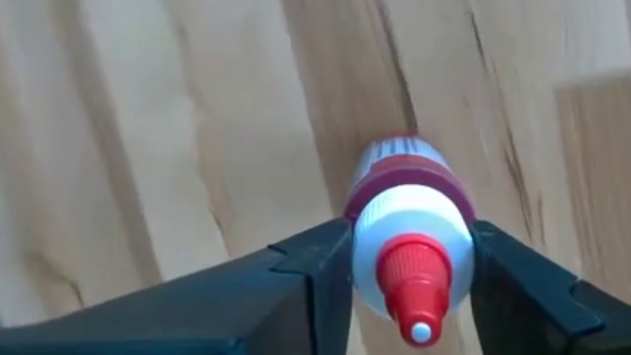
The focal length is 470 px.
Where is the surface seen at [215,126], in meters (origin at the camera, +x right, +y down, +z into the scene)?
(-0.043, -0.023, 0.215)

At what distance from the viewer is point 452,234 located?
0.310 ft

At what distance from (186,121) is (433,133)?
0.109 m

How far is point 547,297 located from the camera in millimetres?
66

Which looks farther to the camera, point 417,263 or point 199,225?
point 199,225

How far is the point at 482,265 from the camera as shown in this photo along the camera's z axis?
3.43 inches

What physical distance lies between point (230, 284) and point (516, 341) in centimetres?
4.6

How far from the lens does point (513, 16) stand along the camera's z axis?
17.7cm

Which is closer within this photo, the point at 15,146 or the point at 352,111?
the point at 352,111

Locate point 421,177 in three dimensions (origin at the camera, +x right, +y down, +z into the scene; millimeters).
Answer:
(25, 0, 109)

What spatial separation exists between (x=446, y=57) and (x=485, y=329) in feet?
0.414

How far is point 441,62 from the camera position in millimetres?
187

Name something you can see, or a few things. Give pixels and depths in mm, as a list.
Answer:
- single bottle [408, 238]: 94 mm

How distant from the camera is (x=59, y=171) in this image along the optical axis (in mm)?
238

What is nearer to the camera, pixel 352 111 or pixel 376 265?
pixel 376 265

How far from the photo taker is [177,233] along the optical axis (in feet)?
0.753

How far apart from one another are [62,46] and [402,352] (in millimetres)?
207

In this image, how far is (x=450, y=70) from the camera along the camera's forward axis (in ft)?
0.612
